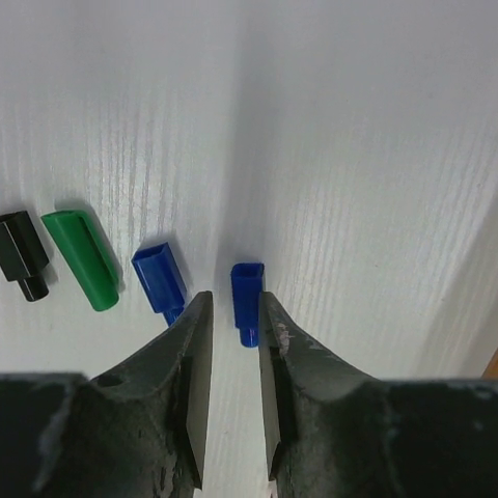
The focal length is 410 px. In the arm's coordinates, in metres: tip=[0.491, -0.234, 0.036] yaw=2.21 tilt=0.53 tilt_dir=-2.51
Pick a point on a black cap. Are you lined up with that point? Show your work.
Black cap: pixel (11, 236)
Spot straight below the gripper: (234, 295)
Offset right in the image ~ -0.080 m
Offset up in the image ~ 0.025 m
Image right, in the arm's axes = (cos(yaw), sin(yaw)) = (cos(2.21), sin(2.21)) = (-0.597, 0.803)
Image up, in the arm's axes = (-sin(yaw), cos(yaw)) = (-0.803, -0.597)
Move = offset right * image right + offset up * image up = -0.080 * (-0.597, 0.803) + 0.025 * (-0.803, -0.597) = (0.028, -0.079) m
New position = tip + move = (0.491, -0.234) + (0.028, -0.079) = (0.519, -0.313) m
Distance to move = sqrt(0.028**2 + (-0.079)**2) = 0.084 m
Lined up (within 0.02 m)? 0.084 >= 0.02, so no
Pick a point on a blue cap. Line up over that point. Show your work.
Blue cap: pixel (155, 265)
Spot straight below the gripper: (234, 295)
Offset right in the image ~ -0.028 m
Offset up in the image ~ 0.014 m
Image right, in the arm's axes = (cos(yaw), sin(yaw)) = (cos(2.21), sin(2.21)) = (-0.597, 0.803)
Image up, in the arm's axes = (-sin(yaw), cos(yaw)) = (-0.803, -0.597)
Move = offset right * image right + offset up * image up = -0.028 * (-0.597, 0.803) + 0.014 * (-0.803, -0.597) = (0.005, -0.031) m
New position = tip + move = (0.491, -0.234) + (0.005, -0.031) = (0.496, -0.265) m
Distance to move = sqrt(0.005**2 + (-0.031)**2) = 0.031 m
Already lined up (within 0.02 m)? 0.031 >= 0.02, so no
